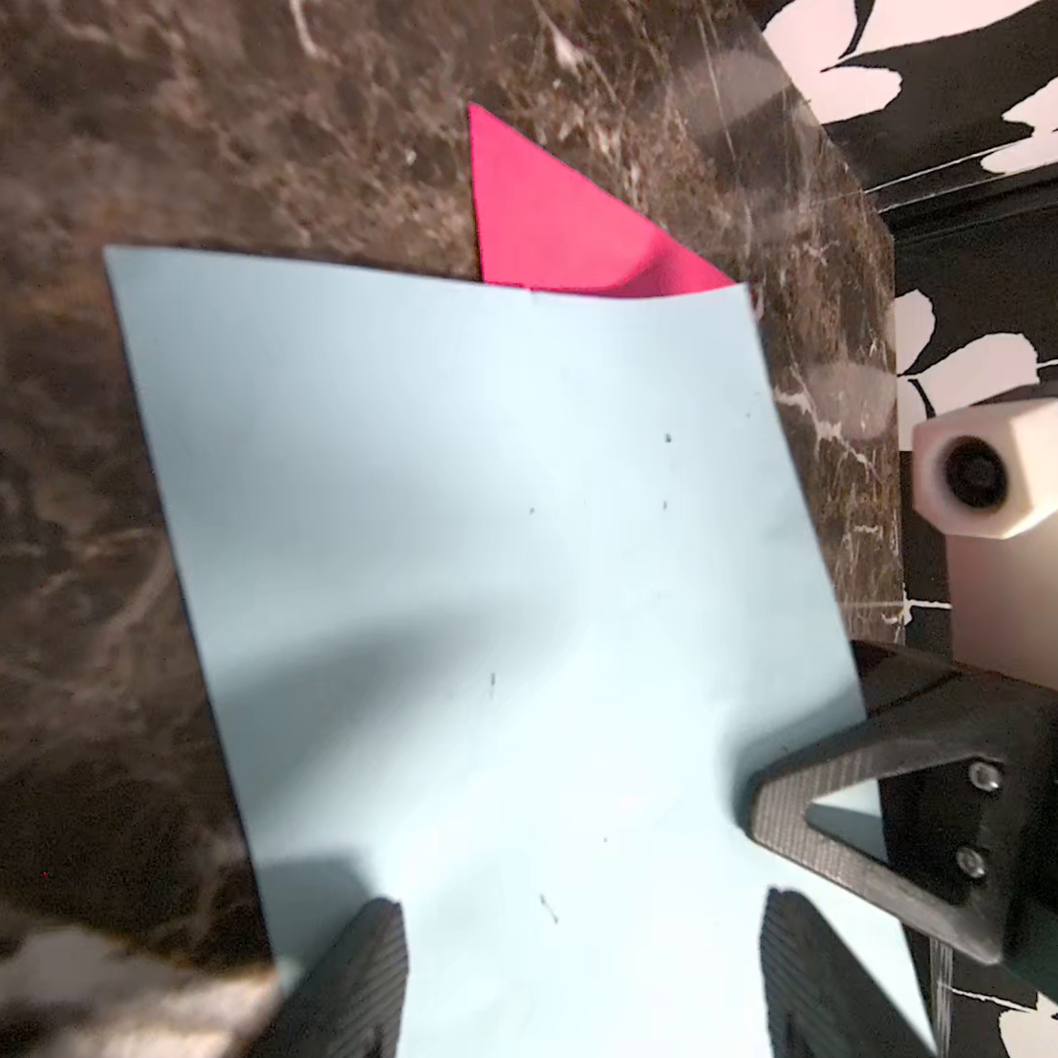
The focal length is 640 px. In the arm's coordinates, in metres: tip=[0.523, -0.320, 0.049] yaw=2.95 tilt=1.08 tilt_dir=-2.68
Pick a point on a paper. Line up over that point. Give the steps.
Paper: at (510, 594)
Spot straight below the gripper: (465, 887)
Offset right in the picture ≈ 0.009 m
Offset up in the picture ≈ 0.046 m
Picture right, in the arm's axes = (cos(yaw), sin(yaw)) = (cos(2.95), sin(2.95)) = (-0.982, 0.190)
Picture up, in the arm's axes = (-sin(yaw), cos(yaw)) = (-0.190, -0.982)
Move = offset right × picture right + offset up × picture up = 0.009 × (-0.982, 0.190) + 0.046 × (-0.190, -0.982) = (-0.018, -0.043) m
Target = tip + move = (0.523, -0.320) + (-0.018, -0.043) = (0.505, -0.363) m
Distance to move = √((-0.018)² + (-0.043)²) = 0.047 m
Already lined up (within 0.02 m)? 0.047 ≥ 0.02, so no
